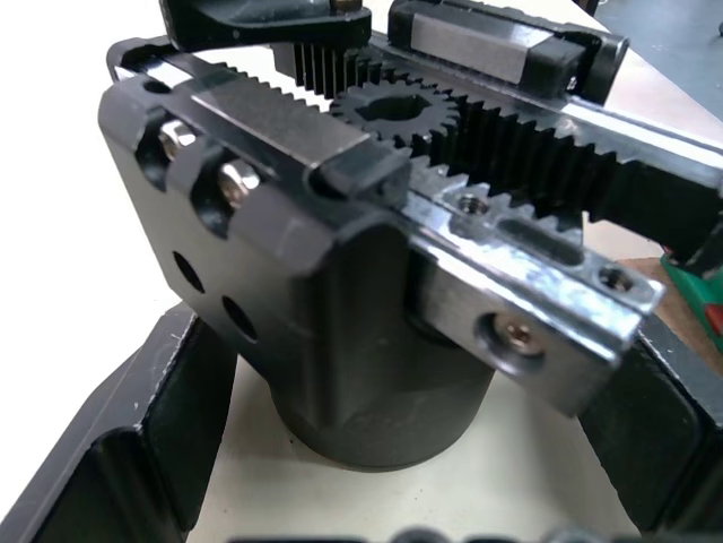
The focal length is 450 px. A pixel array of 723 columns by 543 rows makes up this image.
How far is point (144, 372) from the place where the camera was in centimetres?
6.3

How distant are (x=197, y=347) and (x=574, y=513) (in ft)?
0.238

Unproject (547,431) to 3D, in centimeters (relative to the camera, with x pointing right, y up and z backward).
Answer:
(3.8, -3.3, -9.0)

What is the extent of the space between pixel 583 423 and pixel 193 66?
0.086 m

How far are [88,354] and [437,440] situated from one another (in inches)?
3.01

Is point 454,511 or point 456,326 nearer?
point 456,326

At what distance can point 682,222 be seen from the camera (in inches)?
2.18

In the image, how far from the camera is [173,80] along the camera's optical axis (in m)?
0.061

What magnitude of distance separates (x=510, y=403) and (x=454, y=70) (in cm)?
6.7

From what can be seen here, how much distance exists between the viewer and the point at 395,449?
78 mm

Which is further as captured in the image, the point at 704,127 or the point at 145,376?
the point at 704,127

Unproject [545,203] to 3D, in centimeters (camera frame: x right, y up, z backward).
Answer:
(2.5, 0.9, -6.2)

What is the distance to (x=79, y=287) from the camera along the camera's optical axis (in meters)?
0.109

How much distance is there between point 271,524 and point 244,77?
73 mm

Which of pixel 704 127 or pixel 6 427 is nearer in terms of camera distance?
pixel 6 427

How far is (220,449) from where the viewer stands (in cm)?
8.6

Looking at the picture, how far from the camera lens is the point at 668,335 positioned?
2.71 inches

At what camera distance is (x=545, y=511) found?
80mm

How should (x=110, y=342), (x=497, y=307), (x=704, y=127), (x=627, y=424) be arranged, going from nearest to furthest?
(x=497, y=307)
(x=627, y=424)
(x=110, y=342)
(x=704, y=127)

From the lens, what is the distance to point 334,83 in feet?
0.247

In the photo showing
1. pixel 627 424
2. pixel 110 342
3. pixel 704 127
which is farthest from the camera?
pixel 704 127

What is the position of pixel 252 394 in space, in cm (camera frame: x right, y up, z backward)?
(-2.3, -2.6, -9.4)
